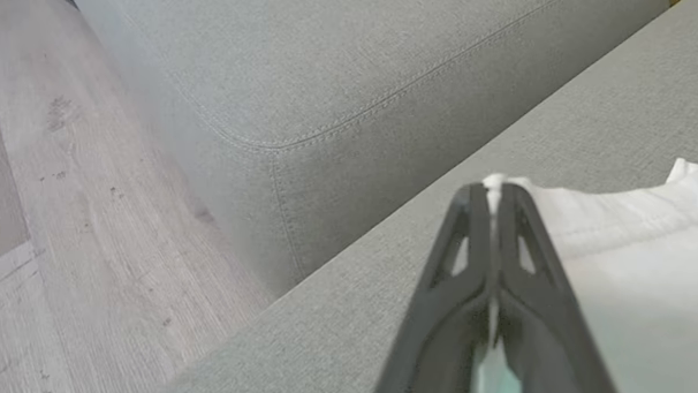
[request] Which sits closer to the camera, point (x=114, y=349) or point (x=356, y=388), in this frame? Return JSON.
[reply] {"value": "point (x=356, y=388)"}
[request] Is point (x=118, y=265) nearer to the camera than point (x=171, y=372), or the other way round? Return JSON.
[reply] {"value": "point (x=171, y=372)"}
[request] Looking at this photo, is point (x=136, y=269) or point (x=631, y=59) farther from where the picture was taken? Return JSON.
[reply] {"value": "point (x=136, y=269)"}
